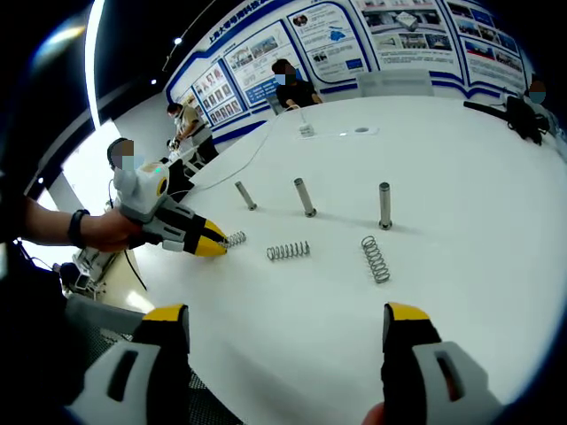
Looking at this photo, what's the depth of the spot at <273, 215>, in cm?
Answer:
30
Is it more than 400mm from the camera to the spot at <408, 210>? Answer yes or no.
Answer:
no
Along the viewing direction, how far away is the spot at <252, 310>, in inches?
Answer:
7
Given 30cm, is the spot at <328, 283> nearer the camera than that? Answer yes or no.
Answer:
yes
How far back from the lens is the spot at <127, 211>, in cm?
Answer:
18
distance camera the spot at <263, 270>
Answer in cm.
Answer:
22
